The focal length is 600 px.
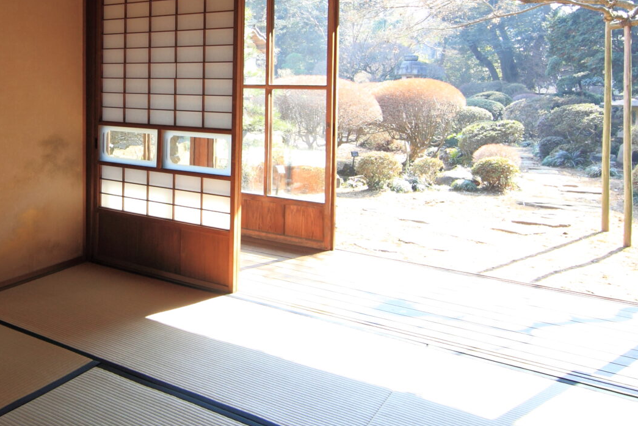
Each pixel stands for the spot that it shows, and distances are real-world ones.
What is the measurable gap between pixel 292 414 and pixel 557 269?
3304 millimetres

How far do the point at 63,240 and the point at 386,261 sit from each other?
2.22m

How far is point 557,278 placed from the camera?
4930 millimetres

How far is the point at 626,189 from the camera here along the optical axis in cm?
580

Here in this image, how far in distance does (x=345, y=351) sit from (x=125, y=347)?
1.02 m

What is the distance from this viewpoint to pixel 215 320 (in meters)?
3.22

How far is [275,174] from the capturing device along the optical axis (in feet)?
15.8

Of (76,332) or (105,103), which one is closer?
(76,332)

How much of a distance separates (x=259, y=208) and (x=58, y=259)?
1708 mm

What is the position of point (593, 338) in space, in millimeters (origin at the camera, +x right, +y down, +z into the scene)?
(1230, 560, 3591)

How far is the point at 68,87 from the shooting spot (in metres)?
3.57

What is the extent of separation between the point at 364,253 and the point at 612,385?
1.88 m

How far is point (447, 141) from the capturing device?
10183 millimetres

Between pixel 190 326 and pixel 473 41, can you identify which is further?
pixel 473 41

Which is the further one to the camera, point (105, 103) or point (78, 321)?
point (105, 103)

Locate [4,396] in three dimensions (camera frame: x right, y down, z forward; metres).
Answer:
(-1.23, 0.72, 2.23)

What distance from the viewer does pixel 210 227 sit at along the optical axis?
365cm

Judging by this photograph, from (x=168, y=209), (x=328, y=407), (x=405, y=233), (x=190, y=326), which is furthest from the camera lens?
(x=405, y=233)

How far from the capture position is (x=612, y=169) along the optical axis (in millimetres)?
9505

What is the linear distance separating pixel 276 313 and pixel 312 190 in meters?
1.50

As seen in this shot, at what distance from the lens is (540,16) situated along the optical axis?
11.4 meters

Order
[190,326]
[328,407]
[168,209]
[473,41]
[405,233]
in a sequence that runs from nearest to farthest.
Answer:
1. [328,407]
2. [190,326]
3. [168,209]
4. [405,233]
5. [473,41]

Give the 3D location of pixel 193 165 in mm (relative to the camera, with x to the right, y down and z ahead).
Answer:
(-804, -289, 3691)
